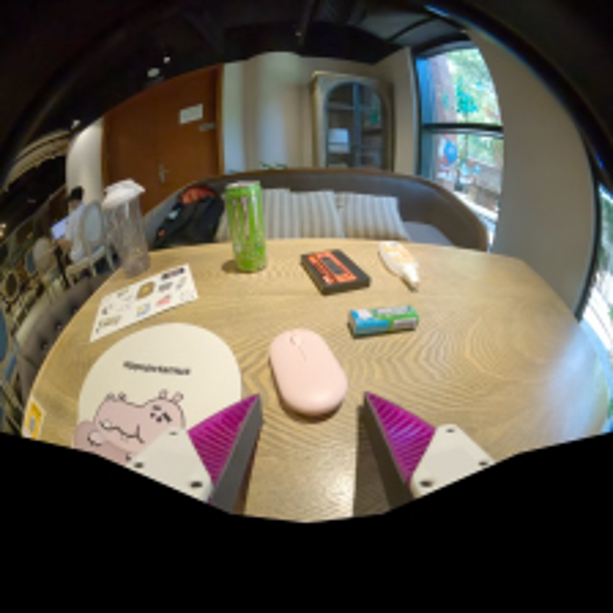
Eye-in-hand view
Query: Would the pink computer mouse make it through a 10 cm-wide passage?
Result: Yes.
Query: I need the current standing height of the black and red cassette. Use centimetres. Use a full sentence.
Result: The black and red cassette rises 1.6 cm from the table.
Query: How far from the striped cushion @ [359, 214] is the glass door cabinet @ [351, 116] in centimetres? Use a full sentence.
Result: The 3D distance between the glass door cabinet @ [351, 116] and the striped cushion @ [359, 214] comes to 173.1 cm.
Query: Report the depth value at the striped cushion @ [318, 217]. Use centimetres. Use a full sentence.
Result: The camera sees the striped cushion @ [318, 217] at a depth of 106.8 cm.
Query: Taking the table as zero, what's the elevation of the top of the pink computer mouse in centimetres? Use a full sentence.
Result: The top of the pink computer mouse is 2.0 cm above the table.
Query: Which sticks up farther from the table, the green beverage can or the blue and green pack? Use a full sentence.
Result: Of the green beverage can and the blue and green pack, the green beverage can is taller.
